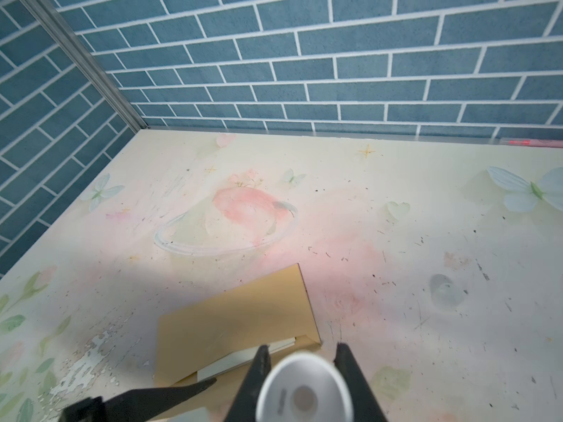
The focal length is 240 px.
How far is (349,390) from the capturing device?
6.6cm

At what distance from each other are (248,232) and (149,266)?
184mm

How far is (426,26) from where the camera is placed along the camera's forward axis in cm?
32.9

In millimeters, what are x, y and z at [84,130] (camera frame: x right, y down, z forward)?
(-508, -195, 676)

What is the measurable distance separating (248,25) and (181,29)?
150 mm

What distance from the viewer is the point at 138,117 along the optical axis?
0.77m

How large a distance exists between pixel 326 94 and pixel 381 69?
111 millimetres

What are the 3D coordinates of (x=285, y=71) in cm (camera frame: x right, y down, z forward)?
(1.1, -25.2, 47.2)

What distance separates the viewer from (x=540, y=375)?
20.9cm

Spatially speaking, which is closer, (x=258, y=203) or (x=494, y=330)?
(x=494, y=330)

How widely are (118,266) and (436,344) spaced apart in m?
0.51

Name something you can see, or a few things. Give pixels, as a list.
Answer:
- white cylinder (304, 390)

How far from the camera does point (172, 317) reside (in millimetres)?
362

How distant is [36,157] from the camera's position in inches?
23.60

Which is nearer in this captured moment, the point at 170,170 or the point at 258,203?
the point at 258,203

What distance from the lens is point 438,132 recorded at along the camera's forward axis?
435 millimetres

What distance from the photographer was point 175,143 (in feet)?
2.12

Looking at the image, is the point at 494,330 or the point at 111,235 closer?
the point at 494,330
